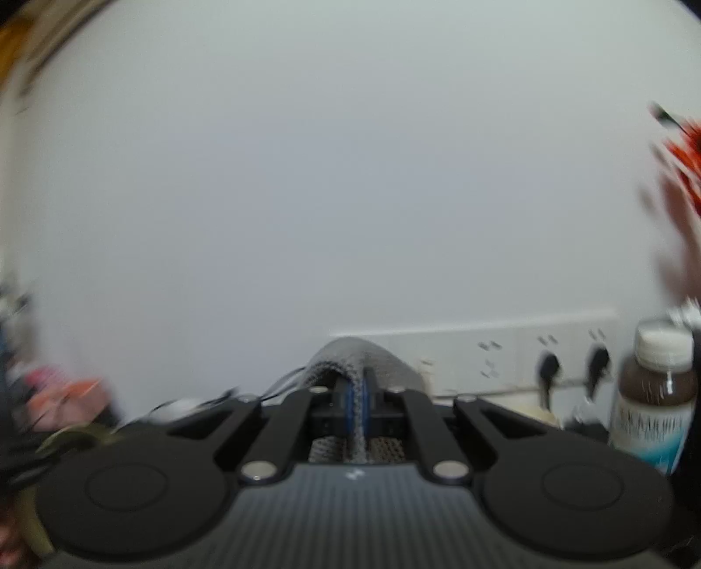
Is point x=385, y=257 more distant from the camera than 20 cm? Yes
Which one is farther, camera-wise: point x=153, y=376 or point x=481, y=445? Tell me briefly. Looks like point x=153, y=376.
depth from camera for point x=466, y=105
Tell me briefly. 38 cm or so.
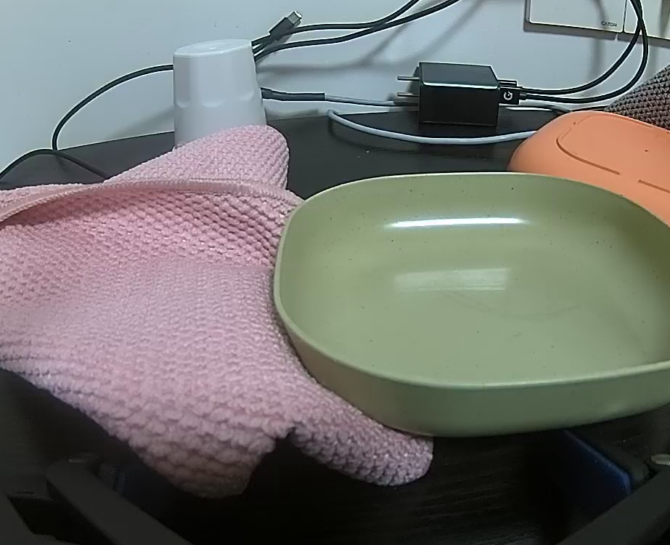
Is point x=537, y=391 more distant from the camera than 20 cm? No
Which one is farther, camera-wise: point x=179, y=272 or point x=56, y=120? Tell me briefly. Looks like point x=56, y=120.
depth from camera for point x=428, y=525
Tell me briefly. 13 cm or so.
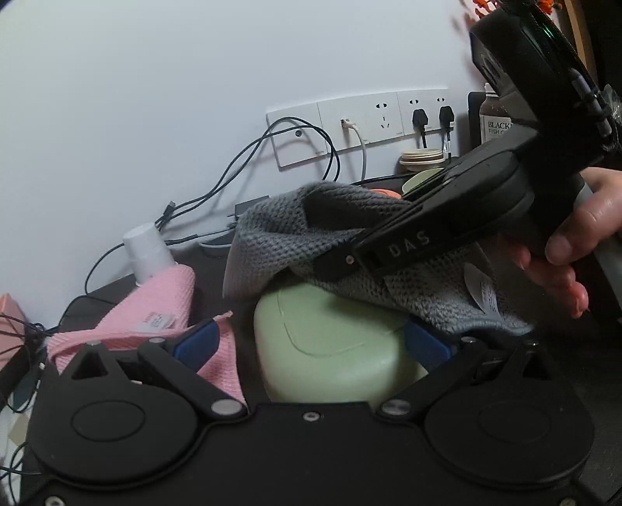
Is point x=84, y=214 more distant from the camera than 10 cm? Yes
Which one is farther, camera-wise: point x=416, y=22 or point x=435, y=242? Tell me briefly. Looks like point x=416, y=22.
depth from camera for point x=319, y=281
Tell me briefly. 17 cm or so.
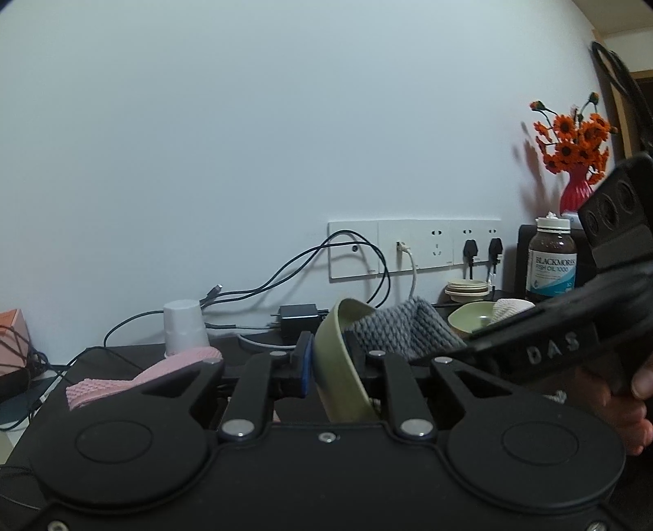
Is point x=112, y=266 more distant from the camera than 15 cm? Yes
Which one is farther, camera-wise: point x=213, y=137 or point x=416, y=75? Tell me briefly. Looks like point x=416, y=75.
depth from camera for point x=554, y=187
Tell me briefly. 68 cm or so.
